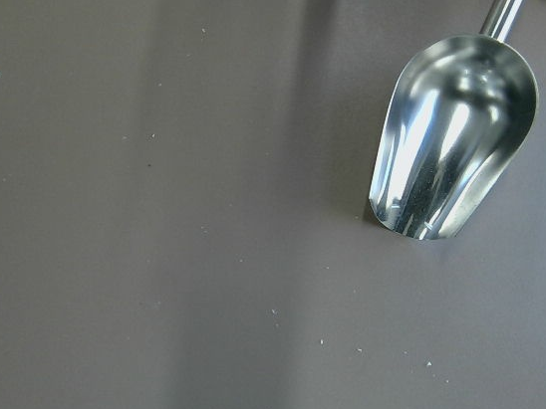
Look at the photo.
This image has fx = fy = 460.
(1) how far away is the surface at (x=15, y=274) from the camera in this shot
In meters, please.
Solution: That's 0.378 m.
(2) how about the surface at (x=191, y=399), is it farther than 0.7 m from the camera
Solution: Nope.
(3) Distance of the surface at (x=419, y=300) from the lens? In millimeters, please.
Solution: The depth is 346 mm.
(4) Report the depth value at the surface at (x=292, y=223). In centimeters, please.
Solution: The surface at (x=292, y=223) sits about 36.1 cm away.
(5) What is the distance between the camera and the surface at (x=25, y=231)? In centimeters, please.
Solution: About 38.1 cm.
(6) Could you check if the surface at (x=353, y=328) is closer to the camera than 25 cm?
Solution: Nope.
